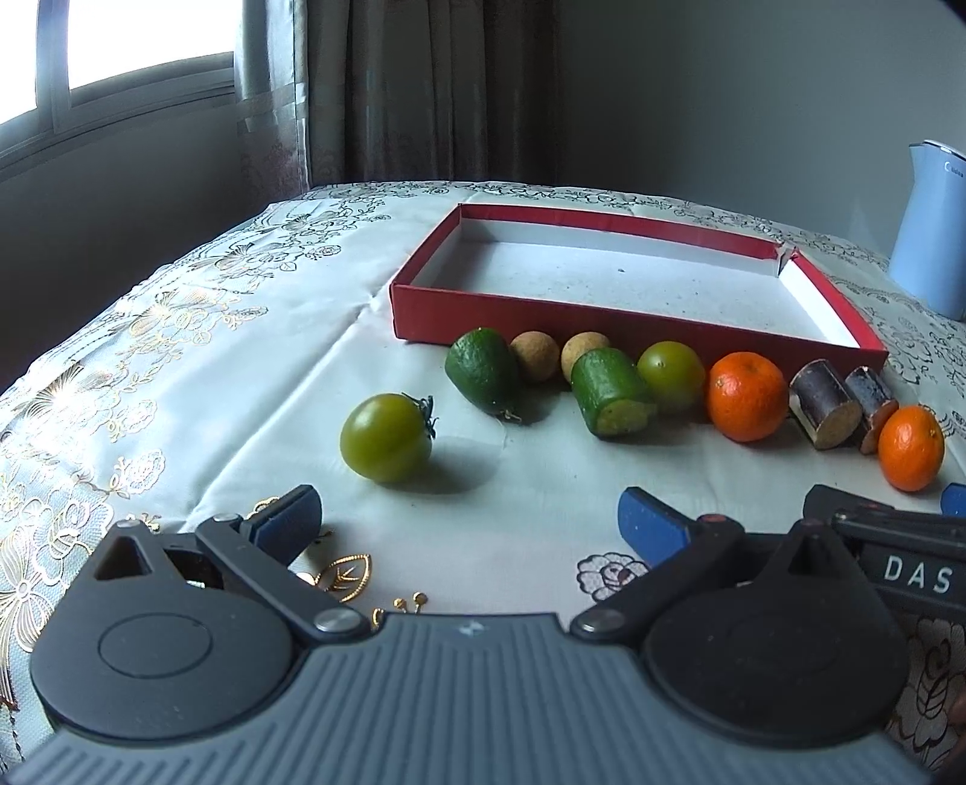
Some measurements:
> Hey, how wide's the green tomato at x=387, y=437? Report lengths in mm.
34 mm, roughly.
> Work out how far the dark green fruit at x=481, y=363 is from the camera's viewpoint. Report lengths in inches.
Roughly 7.7 in.
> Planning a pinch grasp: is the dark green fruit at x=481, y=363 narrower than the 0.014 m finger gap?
No
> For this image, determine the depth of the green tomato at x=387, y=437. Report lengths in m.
The camera is 0.154 m from the green tomato at x=387, y=437.
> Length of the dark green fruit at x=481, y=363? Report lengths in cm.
Probably 4.0 cm.
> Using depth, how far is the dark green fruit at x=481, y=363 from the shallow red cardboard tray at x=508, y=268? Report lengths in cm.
16.1 cm
